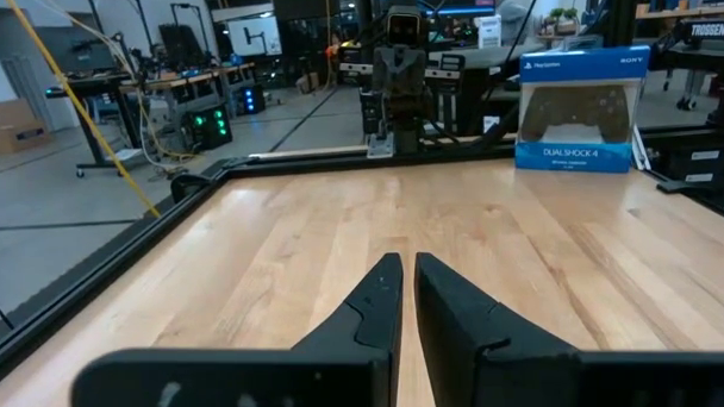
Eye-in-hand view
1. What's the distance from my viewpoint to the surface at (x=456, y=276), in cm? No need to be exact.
9
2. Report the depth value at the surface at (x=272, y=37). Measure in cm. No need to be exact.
589
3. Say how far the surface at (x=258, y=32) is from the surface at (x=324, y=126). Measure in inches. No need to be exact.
79
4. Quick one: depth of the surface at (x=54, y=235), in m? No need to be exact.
2.81
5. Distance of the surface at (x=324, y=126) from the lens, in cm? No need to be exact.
503
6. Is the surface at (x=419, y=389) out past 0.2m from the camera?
yep
